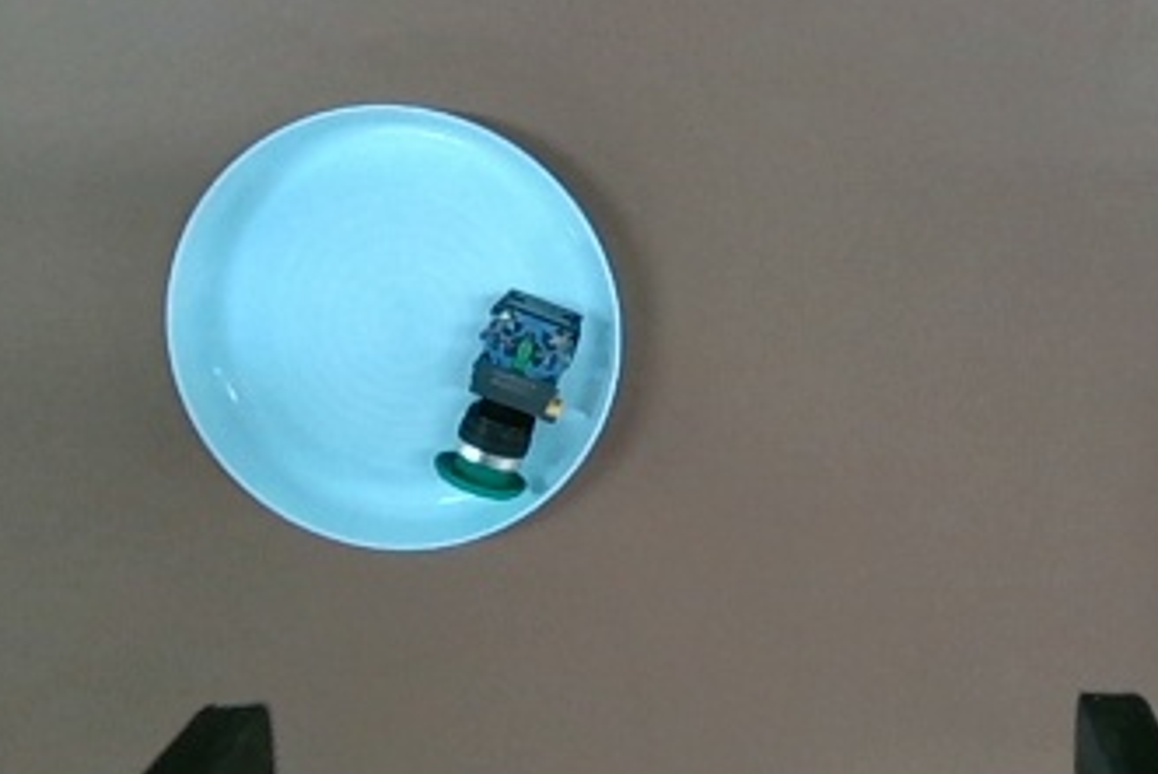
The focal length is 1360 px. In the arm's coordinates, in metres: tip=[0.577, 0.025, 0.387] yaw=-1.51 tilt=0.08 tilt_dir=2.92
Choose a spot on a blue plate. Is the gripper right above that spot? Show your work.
Blue plate: pixel (351, 250)
Where the gripper would land: (769, 204)
Offset right in the picture ~ -0.171 m
Offset up in the picture ~ -0.017 m
Picture right, in the arm's axes = (cos(yaw), sin(yaw)) = (cos(-1.51), sin(-1.51)) = (0.061, -0.998)
Picture up, in the arm's axes = (-sin(yaw), cos(yaw)) = (0.998, 0.061)
Move = offset right * picture right + offset up * picture up = -0.171 * (0.061, -0.998) + (-0.017) * (0.998, 0.061) = (-0.027, 0.170) m
Goal = tip + move = (0.577, 0.025) + (-0.027, 0.170) = (0.550, 0.195) m
Length of the move = sqrt((-0.027)**2 + 0.170**2) = 0.172 m
Lined up (within 0.02 m)? 0.172 >= 0.02, so no
